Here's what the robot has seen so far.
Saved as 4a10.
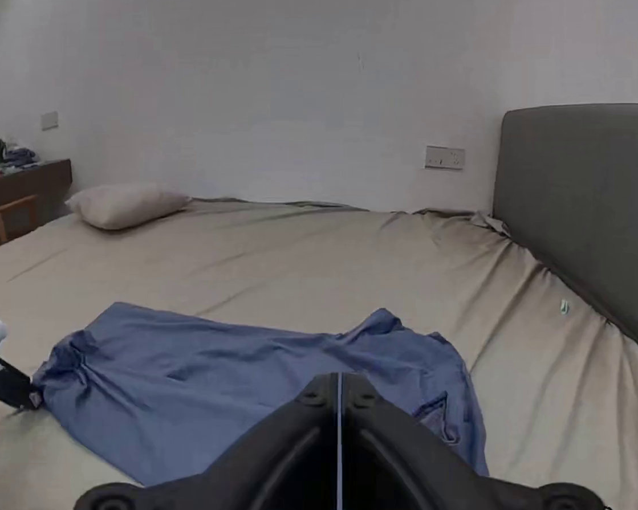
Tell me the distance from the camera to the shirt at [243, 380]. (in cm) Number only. 43.8
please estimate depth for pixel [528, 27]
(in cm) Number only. 99.4
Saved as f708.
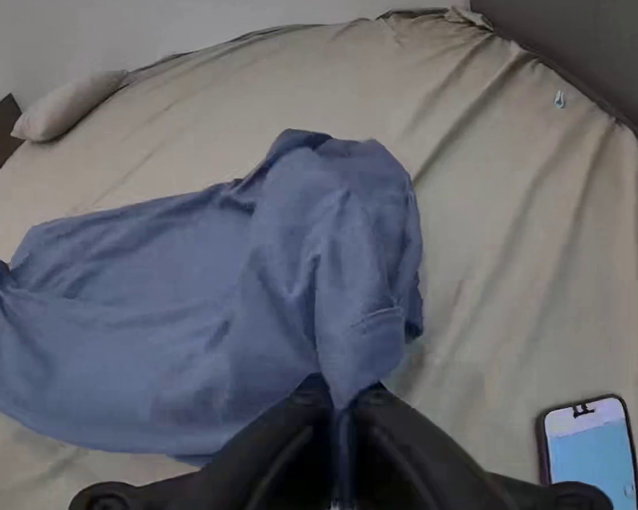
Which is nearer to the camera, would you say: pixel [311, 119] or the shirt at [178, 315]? shirt at [178, 315]
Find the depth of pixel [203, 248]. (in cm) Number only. 30.4
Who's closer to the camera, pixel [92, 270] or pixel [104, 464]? pixel [104, 464]
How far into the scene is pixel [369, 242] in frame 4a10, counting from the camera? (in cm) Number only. 99.9
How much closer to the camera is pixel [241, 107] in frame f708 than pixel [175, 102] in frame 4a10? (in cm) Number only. 75.2
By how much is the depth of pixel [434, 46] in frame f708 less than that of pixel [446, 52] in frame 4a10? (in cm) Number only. 45.3
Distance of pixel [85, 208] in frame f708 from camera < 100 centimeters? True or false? true
